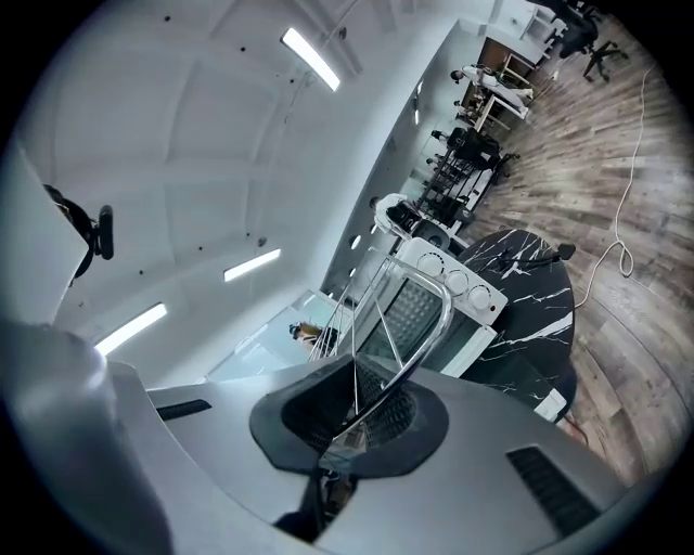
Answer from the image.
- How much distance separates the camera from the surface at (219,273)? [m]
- 2.72 metres
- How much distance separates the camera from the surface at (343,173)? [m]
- 3.05 metres
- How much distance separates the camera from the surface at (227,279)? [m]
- 2.12 metres
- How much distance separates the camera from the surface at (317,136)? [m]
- 2.68 metres
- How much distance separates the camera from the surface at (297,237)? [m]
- 3.96 metres
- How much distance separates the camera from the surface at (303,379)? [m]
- 0.07 metres
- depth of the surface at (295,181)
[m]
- 3.16 metres
